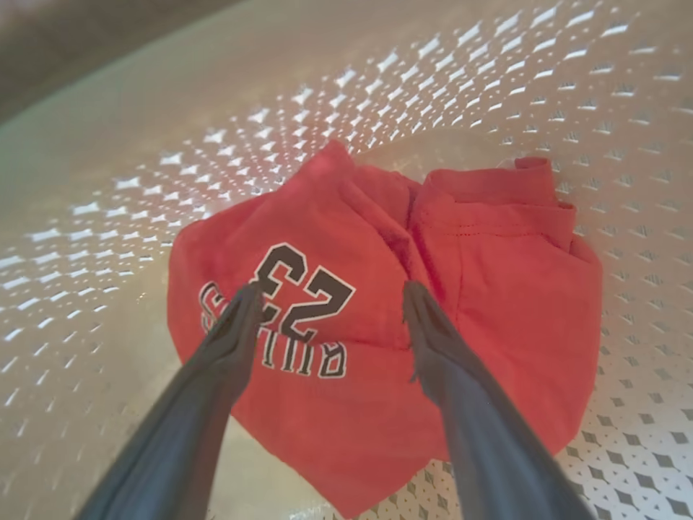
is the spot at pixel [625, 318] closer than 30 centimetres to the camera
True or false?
true
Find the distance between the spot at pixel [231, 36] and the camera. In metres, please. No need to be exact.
0.18 metres
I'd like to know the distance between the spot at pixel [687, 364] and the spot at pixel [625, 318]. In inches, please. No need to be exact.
1 inch
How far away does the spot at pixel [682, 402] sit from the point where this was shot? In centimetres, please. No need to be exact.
15 centimetres
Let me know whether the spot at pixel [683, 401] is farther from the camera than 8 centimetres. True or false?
true
